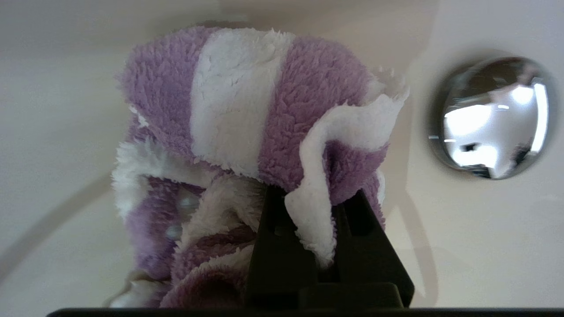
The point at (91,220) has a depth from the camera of 147 millimeters.
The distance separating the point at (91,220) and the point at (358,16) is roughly 179 millimeters.
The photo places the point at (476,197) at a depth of 185 millimeters.
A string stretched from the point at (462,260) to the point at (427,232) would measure 33 millimeters.
